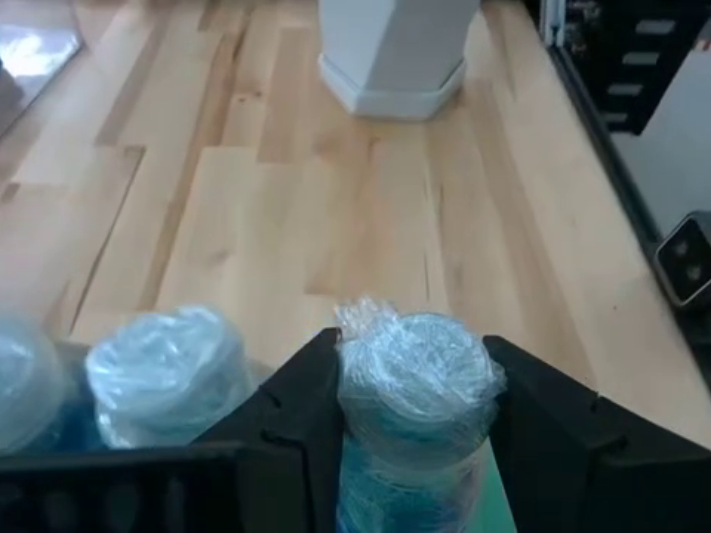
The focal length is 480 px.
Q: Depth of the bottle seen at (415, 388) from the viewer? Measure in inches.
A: 3.4 in
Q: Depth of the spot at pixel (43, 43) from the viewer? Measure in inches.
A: 18.8 in
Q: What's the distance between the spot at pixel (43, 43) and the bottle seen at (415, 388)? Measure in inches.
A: 21.8 in
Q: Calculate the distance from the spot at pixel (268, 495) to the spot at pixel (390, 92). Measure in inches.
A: 14.9 in
